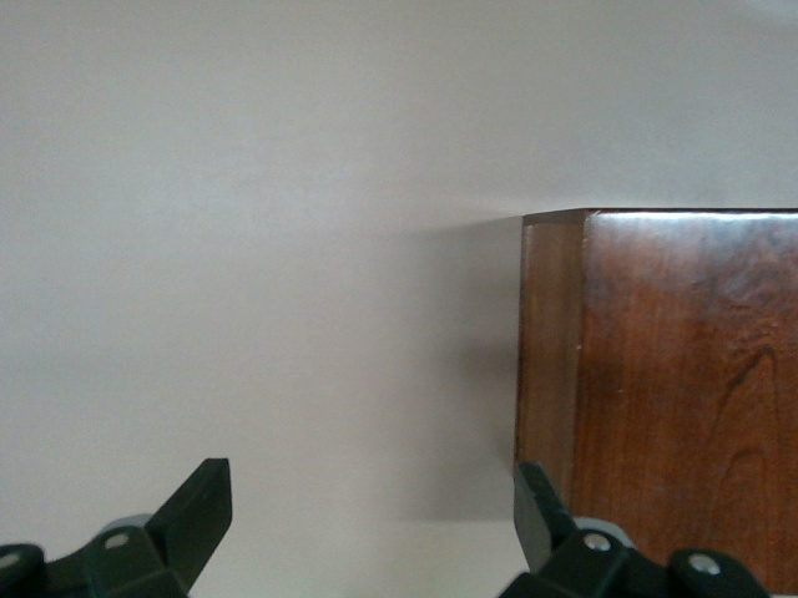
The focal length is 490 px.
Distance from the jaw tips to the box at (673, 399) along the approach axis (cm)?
23.8 centimeters.
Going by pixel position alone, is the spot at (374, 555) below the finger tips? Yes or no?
Yes.
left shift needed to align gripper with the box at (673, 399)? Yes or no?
No.
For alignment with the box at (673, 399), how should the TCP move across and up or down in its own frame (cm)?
23.8 centimeters to the right, 3.9 centimeters down.
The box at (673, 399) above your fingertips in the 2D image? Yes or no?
Yes.
